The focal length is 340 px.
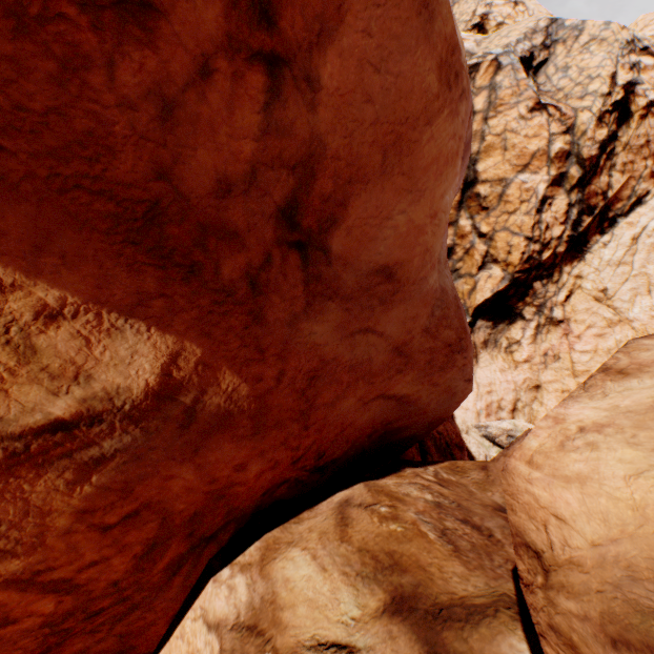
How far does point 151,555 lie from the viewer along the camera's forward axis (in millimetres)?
3659

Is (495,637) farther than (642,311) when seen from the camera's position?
No

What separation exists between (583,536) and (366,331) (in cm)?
314

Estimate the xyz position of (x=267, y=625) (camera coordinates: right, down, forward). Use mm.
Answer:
(-580, 2900, 3290)

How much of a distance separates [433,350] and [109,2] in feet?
18.4

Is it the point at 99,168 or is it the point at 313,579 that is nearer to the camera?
the point at 99,168

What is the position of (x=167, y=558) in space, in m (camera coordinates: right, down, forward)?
(-1.82, 2.64, 3.84)

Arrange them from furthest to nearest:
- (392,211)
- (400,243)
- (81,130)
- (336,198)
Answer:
(400,243)
(392,211)
(336,198)
(81,130)

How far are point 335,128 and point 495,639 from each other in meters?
4.29

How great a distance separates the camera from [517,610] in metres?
2.72

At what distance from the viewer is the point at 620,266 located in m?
20.9

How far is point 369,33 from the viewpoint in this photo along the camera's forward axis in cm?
269

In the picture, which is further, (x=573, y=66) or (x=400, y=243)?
(x=573, y=66)

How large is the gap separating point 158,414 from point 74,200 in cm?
181

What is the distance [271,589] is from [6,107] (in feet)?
15.3

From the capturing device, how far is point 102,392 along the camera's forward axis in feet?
8.85

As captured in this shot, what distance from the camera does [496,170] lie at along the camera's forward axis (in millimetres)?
20022

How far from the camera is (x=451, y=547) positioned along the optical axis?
362 cm

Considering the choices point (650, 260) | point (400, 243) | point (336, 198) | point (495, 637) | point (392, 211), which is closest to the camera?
point (495, 637)

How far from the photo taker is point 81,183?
2.31 m

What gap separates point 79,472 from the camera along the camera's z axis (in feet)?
9.09

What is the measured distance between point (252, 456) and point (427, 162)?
3920 millimetres

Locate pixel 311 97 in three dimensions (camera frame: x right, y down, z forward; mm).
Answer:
(-126, -1875, 2730)
